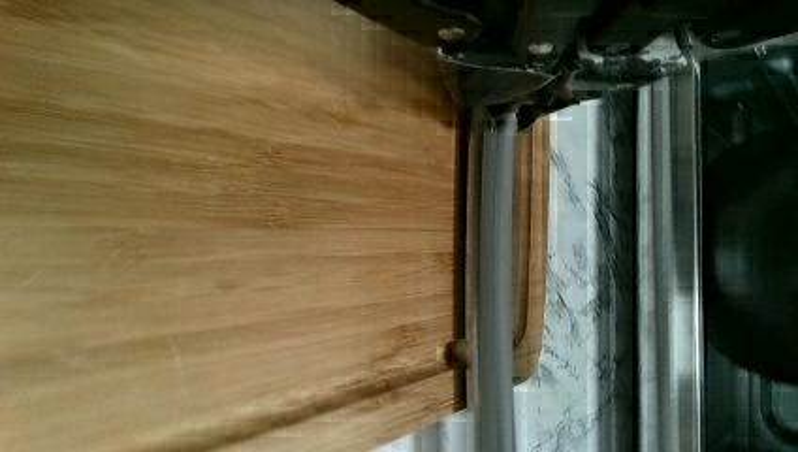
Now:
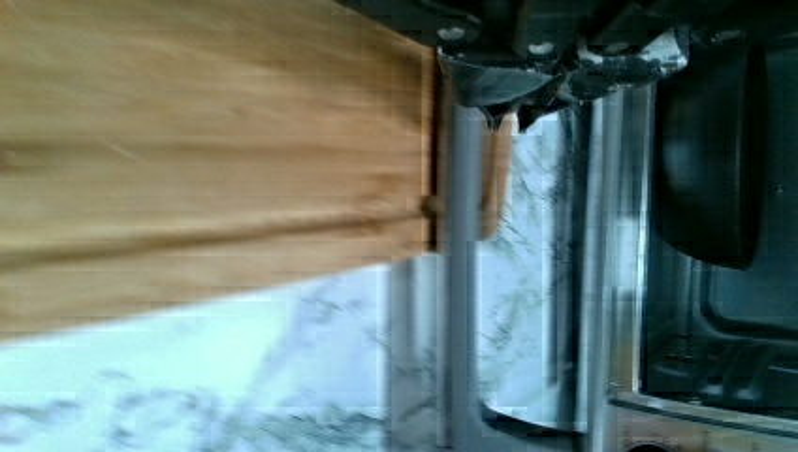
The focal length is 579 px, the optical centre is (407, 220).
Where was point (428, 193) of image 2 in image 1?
[454, 337]
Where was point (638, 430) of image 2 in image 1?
out of view
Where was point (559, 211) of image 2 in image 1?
[603, 325]
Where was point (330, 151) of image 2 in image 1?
[337, 312]
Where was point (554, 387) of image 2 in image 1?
out of view
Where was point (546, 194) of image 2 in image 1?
[587, 309]
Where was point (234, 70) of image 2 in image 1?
[219, 239]
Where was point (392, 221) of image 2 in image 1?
[413, 382]
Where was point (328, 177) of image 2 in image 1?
[335, 344]
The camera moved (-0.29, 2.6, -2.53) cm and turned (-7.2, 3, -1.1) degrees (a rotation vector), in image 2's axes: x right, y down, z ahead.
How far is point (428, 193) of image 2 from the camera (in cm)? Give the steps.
Match in image 1: (454, 337)
Lens distortion: small
Corrected for the turn = (454, 337) rotated by (7.2, -3, 1.1) degrees = (421, 263)
Parallax in y = 263 − 193 = 70 px
Pixels from centre = 263 − 220 = 43 px
Depth = (focal length × move down − pixels from centre × move ahead) ÷ parallax = (579 × 2.6 − 43 × (-2.53)) ÷ 70 = (1505.4 − (-108.79)) ÷ 70 = 1614.19 ÷ 70 = 23.1 cm
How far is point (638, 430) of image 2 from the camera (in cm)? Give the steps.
Match in image 1: out of view, so can't triangulate
Depth ≈ 35.0 cm
